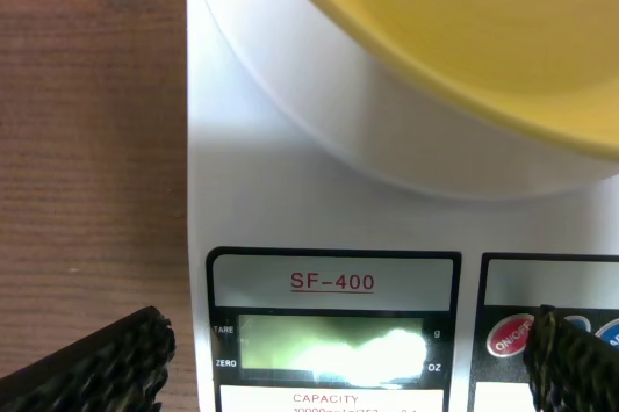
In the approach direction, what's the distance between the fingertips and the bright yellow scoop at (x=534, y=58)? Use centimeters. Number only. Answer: 1.7
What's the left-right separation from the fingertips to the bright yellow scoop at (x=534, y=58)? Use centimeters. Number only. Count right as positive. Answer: 4.0
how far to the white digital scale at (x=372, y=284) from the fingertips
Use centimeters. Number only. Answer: 1.5
